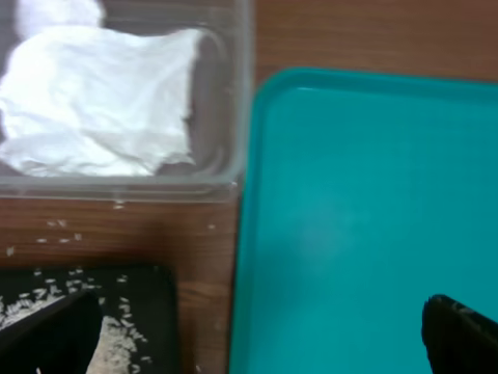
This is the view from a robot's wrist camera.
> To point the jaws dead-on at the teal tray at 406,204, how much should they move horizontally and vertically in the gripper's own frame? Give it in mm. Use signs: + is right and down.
135, 82
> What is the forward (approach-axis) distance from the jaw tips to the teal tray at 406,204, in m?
0.210
